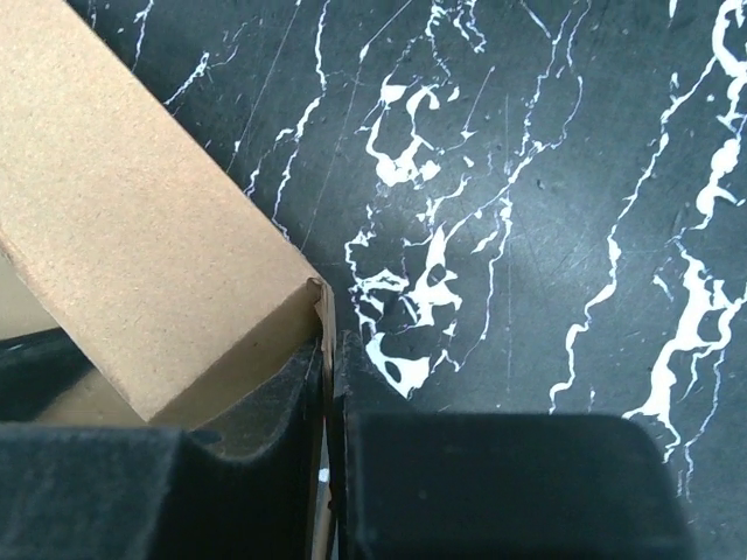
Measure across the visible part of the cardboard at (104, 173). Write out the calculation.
Real size ≈ 5.1 cm
Endpoints: (8, 258), (170, 116)
Size in pixels = √((170 − 8)² + (258 − 116)²) = 215 px
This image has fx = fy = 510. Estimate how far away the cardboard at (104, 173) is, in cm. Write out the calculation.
Distance from the camera = focal length × real size / size in pixels = 510 × 5.1 / 215 = 12.1 cm
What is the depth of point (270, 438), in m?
0.072
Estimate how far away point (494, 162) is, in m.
0.197
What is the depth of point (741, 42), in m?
0.184
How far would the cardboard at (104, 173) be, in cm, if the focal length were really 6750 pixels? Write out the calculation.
Distance from the camera = focal length × real size / size in pixels = 6750 × 5.1 / 215 = 160.1 cm
